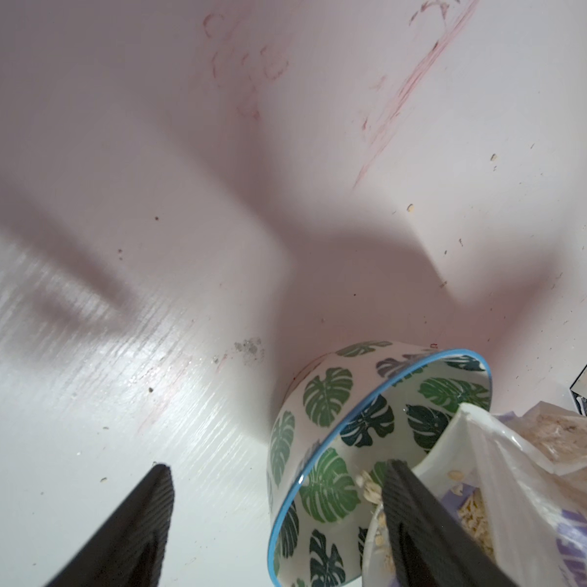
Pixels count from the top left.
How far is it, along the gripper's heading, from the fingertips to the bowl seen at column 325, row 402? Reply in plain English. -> 2.8 cm more.
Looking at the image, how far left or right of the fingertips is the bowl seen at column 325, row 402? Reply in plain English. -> Just about 1.7 cm to the right.
